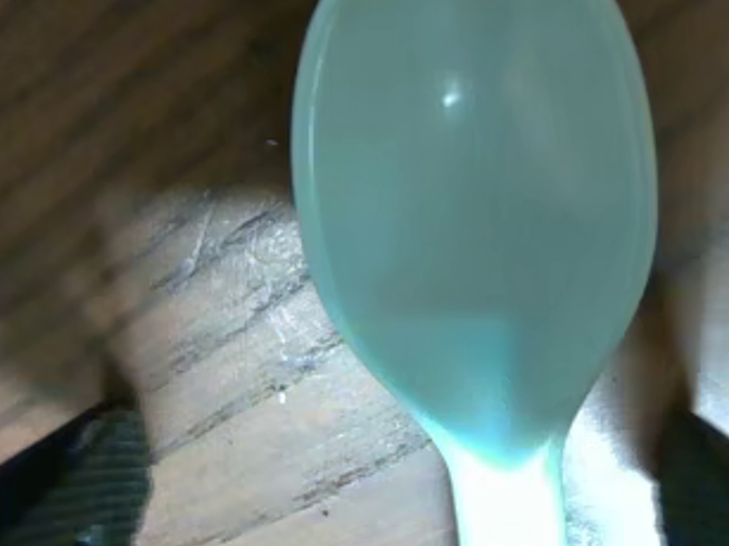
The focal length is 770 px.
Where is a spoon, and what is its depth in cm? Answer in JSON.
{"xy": [473, 193], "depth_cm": 7.3}
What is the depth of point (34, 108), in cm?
7.6
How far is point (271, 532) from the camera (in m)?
0.105
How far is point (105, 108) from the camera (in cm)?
7.6
